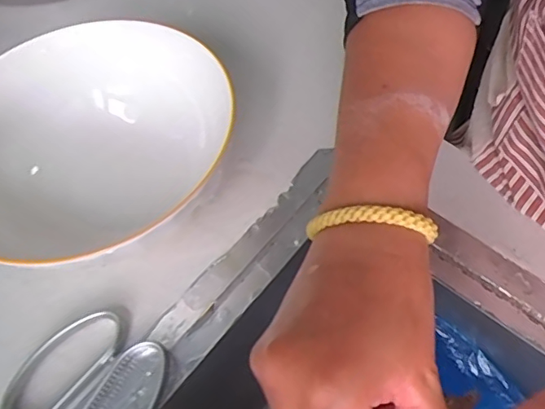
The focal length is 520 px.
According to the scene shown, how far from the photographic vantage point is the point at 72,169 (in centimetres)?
44.1

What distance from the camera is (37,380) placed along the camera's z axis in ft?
1.376

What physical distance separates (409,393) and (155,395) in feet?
0.743

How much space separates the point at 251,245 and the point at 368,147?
196 millimetres

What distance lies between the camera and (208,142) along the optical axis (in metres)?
0.441

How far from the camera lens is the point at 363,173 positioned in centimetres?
25.6

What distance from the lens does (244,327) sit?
1.388ft

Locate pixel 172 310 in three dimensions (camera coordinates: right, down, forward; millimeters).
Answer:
(-67, 75, 429)

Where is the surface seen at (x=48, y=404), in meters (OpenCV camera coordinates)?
(-0.140, 0.130, 0.415)

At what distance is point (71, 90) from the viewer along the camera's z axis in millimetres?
451

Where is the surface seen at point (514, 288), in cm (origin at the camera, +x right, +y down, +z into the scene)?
(18.7, 6.6, 37.9)

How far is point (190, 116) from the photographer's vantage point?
0.442 m

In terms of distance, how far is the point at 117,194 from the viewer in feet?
1.452

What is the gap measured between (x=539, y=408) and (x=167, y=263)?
30.0cm

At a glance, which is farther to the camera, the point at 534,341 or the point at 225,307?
the point at 225,307

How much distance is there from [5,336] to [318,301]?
298 millimetres

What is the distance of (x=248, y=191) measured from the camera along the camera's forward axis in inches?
18.26

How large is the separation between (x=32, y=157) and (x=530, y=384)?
440mm

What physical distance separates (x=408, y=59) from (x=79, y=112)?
28.1cm
